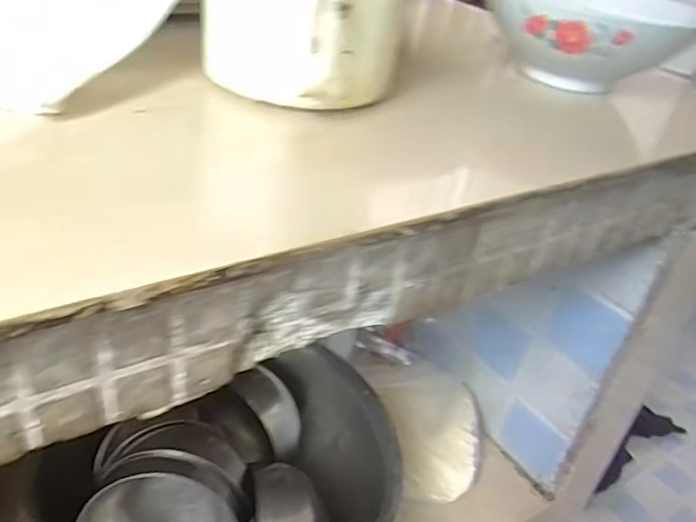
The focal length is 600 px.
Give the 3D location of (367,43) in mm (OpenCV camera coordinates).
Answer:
(10, -114, 318)

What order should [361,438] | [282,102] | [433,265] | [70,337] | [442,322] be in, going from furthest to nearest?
[442,322] > [361,438] > [282,102] > [433,265] > [70,337]

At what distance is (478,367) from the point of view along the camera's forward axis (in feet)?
2.132

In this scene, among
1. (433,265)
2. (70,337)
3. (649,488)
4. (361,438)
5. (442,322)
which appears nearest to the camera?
(70,337)

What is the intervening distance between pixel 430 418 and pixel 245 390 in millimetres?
203

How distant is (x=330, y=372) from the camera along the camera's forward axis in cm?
55.3

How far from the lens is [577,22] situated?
381 millimetres

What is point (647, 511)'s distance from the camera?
1118mm

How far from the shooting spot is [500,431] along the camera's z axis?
651mm

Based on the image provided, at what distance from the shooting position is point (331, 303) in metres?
0.266

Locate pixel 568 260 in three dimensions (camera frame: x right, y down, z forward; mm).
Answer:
(134, 0, 379)

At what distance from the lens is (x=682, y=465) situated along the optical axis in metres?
1.216

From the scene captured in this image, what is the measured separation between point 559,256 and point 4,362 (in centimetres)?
30.1

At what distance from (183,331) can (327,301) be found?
0.218 ft

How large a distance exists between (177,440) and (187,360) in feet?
0.872

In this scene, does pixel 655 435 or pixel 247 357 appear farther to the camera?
pixel 655 435

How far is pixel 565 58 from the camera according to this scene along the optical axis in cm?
41.3

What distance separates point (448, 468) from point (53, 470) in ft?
1.179

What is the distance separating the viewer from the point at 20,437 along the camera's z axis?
202 mm

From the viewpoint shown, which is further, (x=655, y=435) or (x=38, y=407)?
(x=655, y=435)

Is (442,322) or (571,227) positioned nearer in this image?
(571,227)

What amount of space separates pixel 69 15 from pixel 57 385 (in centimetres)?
21.7

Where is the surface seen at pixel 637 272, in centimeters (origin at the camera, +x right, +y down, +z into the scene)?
(22.5, 0.9, 48.6)
